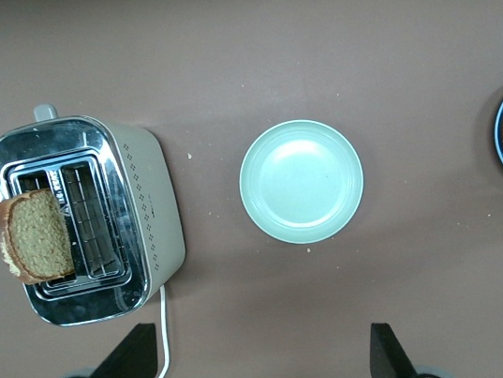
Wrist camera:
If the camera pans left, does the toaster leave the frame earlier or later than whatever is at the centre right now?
later
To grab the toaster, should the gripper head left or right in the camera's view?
left
